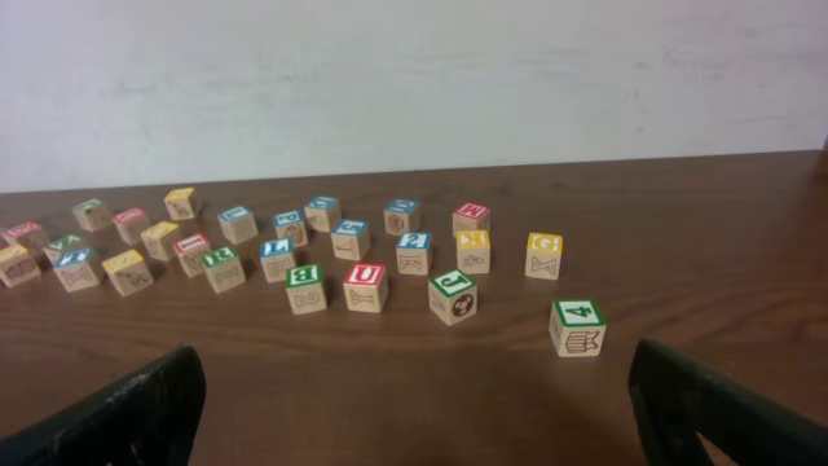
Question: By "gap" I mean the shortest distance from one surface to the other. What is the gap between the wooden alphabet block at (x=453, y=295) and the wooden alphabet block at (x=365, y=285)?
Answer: ~3.7 centimeters

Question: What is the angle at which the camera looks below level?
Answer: ~32 deg

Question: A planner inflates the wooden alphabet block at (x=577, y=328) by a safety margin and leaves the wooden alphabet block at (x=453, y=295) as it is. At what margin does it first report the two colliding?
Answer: ~5.9 centimeters

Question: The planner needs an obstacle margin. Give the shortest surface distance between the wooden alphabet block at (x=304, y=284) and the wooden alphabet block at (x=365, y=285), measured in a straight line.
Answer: ~1.8 centimeters

